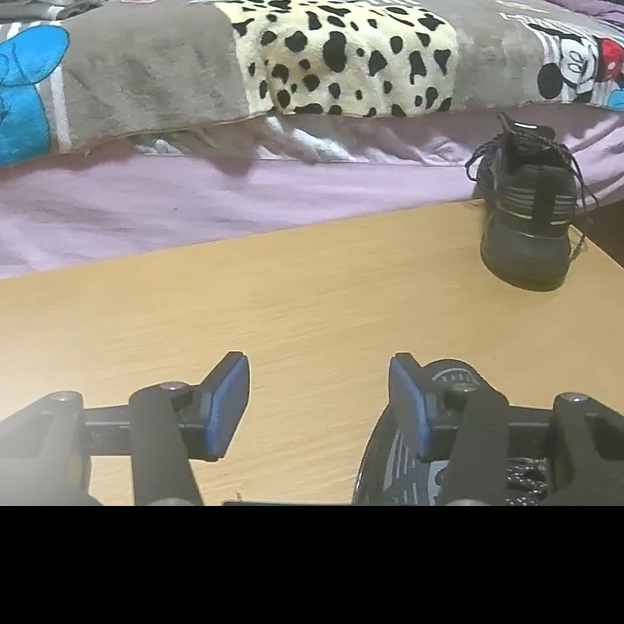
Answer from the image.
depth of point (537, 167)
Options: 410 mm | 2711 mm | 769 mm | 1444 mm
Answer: 410 mm
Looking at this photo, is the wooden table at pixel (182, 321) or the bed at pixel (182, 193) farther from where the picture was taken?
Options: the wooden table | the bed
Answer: the bed
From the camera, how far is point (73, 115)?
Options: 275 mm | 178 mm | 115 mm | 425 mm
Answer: 425 mm
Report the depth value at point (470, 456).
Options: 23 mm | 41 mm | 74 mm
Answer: 74 mm
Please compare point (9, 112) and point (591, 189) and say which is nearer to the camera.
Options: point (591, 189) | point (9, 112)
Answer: point (9, 112)
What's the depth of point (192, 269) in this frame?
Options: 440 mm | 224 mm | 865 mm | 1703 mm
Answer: 440 mm
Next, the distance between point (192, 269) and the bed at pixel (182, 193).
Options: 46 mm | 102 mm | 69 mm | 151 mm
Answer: 102 mm
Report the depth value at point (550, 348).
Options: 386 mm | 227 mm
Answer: 386 mm
